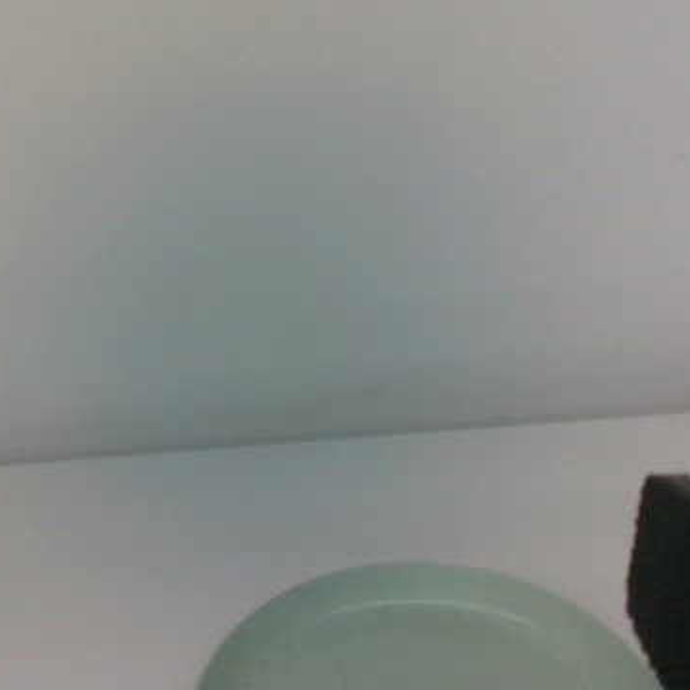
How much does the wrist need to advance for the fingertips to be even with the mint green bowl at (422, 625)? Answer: 227 mm
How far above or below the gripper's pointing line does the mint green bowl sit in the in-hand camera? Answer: Down 201 mm
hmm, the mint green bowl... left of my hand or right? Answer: Right
